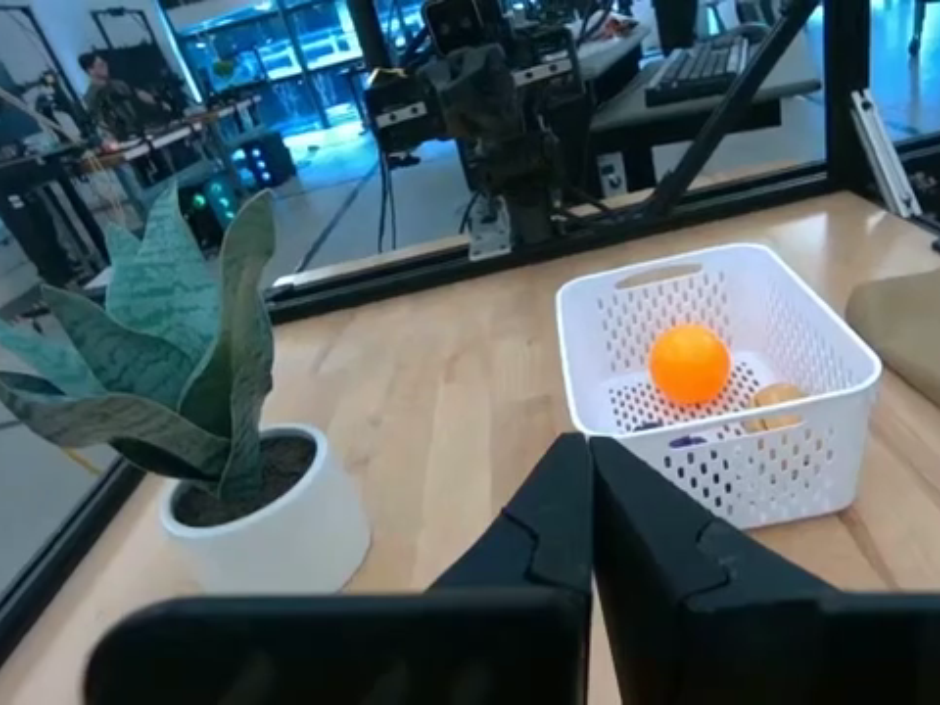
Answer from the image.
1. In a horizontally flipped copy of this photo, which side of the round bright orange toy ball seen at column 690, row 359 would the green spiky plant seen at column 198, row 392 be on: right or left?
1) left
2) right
2
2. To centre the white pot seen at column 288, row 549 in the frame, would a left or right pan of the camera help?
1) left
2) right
1
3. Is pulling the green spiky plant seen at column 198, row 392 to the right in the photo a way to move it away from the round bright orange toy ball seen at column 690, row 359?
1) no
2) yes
1
